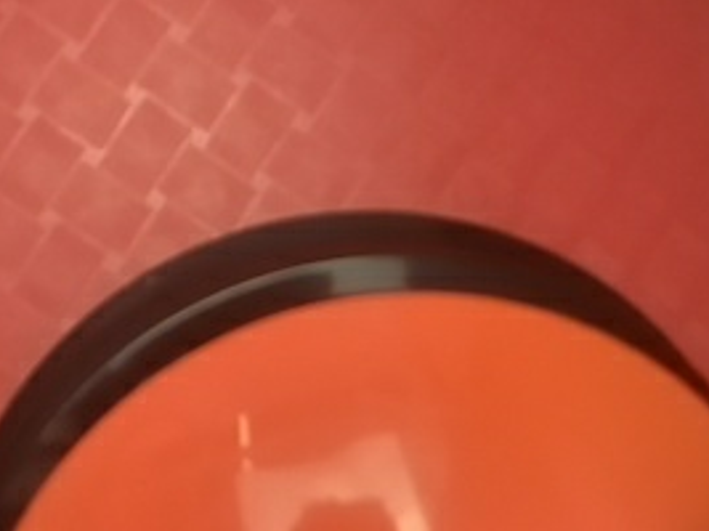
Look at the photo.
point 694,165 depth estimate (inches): 4.0
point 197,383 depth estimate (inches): 2.5
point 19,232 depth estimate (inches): 3.6
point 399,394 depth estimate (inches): 2.5
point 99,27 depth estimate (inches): 3.7
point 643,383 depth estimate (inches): 2.6
